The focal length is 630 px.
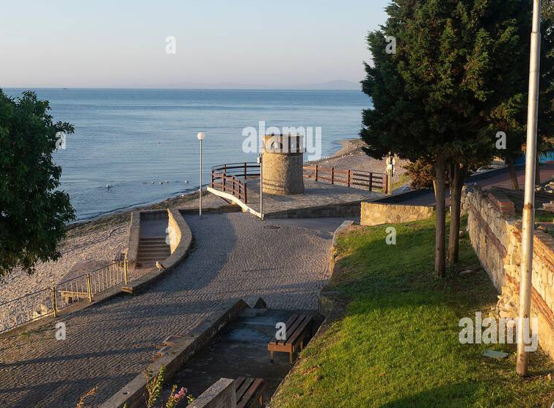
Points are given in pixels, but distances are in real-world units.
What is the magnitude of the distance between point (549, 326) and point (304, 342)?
5.61m

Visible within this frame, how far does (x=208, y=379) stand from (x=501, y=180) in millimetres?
25610

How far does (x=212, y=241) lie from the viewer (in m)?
24.8

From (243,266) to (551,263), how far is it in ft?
41.4

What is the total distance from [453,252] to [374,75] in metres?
4.85

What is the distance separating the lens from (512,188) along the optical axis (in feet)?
85.6

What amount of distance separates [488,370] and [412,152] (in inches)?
231

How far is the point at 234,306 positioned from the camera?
1570 cm

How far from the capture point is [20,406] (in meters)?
11.7

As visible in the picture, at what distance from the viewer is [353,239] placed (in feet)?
71.3

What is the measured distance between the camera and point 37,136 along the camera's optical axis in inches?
545

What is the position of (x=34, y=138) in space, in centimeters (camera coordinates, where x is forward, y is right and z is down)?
(1387, -532, -145)

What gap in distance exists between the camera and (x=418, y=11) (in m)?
13.5

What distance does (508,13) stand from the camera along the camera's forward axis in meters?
13.5

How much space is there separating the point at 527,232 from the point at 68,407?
27.9 ft

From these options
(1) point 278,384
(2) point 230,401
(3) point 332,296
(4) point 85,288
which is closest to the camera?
(2) point 230,401

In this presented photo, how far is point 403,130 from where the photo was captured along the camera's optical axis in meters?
14.1

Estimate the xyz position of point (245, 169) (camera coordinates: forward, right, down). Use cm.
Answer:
(3500, -174, -191)

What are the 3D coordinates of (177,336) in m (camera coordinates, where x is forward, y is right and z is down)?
(14.96, -2.33, 3.09)

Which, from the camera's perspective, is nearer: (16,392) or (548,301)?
(548,301)

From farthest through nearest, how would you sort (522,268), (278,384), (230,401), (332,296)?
(332,296)
(278,384)
(522,268)
(230,401)

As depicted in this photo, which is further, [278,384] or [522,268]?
[278,384]

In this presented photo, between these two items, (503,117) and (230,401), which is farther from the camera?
(503,117)
